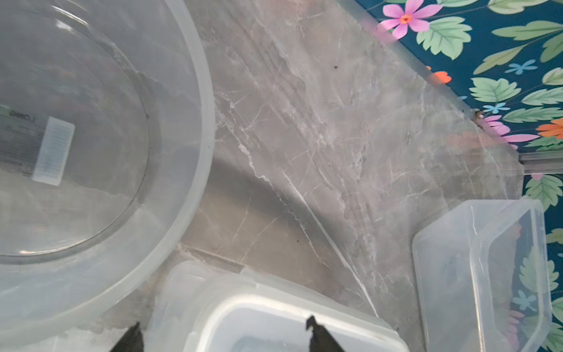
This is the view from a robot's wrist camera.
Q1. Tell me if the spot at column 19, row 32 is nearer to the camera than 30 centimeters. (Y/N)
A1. Y

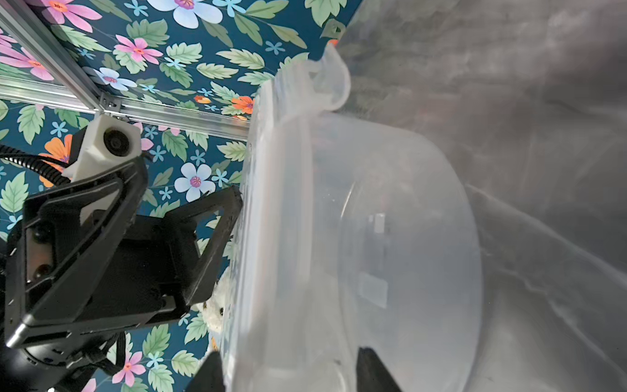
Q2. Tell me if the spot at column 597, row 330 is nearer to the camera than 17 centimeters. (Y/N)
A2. Y

